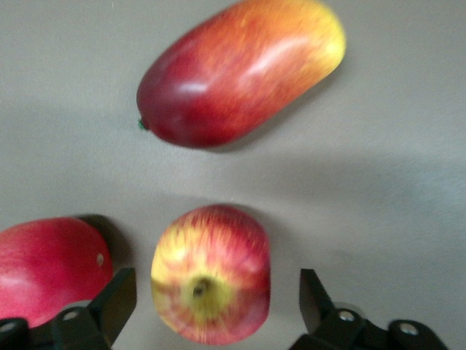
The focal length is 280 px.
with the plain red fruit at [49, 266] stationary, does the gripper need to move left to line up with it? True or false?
true
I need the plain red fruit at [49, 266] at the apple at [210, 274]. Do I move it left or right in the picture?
right
